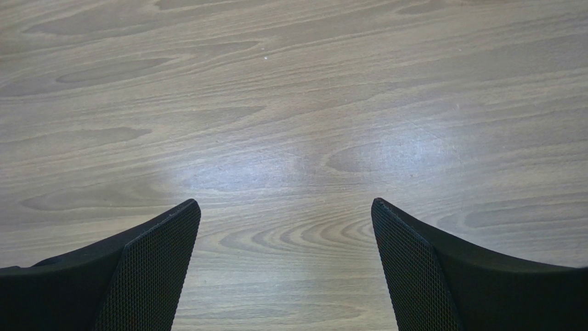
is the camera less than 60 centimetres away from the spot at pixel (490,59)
Yes.

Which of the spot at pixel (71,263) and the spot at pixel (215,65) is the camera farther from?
The spot at pixel (215,65).

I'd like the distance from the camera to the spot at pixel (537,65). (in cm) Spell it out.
Twenty-seven centimetres.

